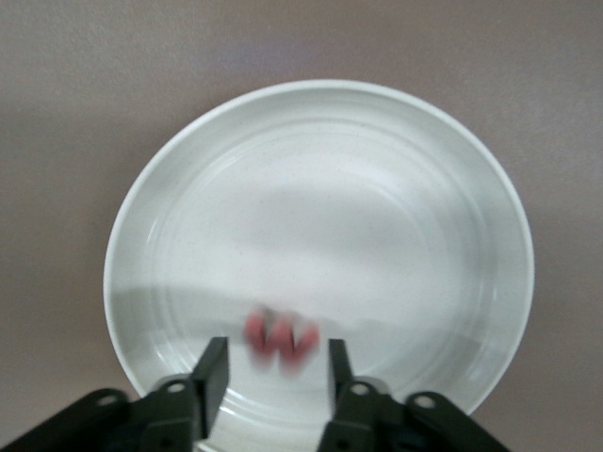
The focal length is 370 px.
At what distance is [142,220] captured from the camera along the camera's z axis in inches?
6.30

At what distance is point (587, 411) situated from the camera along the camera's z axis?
0.733 feet

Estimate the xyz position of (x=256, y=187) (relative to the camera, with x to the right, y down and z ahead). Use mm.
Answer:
(-22, -19, 173)

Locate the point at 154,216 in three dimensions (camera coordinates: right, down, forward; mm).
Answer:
(-67, -5, 163)

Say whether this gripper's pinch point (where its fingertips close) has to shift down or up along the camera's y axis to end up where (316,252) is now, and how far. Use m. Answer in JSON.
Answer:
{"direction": "up", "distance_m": 0.047}

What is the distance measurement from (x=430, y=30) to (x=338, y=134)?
6.4 centimetres

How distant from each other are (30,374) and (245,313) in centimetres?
12.3

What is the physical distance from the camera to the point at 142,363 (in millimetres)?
177

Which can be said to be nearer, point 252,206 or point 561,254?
point 252,206

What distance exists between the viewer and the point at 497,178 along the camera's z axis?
6.22 inches

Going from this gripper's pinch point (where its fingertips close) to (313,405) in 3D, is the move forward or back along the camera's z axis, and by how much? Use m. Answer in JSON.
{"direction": "forward", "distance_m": 0.040}

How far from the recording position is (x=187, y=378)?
4.90 inches

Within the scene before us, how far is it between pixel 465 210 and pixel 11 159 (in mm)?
214

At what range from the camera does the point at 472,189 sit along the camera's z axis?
16.7 centimetres

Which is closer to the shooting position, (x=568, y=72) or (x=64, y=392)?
(x=568, y=72)

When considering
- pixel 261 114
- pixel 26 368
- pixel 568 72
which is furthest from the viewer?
pixel 26 368

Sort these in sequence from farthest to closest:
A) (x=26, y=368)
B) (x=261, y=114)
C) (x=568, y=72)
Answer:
1. (x=26, y=368)
2. (x=568, y=72)
3. (x=261, y=114)

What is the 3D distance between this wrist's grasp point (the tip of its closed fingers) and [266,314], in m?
0.03

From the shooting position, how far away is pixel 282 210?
0.582 feet

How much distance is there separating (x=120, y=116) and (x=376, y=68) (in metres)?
0.12

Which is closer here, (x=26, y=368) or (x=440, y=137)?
(x=440, y=137)

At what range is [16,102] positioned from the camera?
6.39 inches

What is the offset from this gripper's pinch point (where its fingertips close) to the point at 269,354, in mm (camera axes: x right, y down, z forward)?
(-7, 8, 30)

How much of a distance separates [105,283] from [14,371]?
9.4 cm

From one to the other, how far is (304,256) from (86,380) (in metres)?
0.14

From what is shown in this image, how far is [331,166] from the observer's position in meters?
0.17

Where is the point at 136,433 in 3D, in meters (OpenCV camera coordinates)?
(-0.048, 0.059, 0.103)
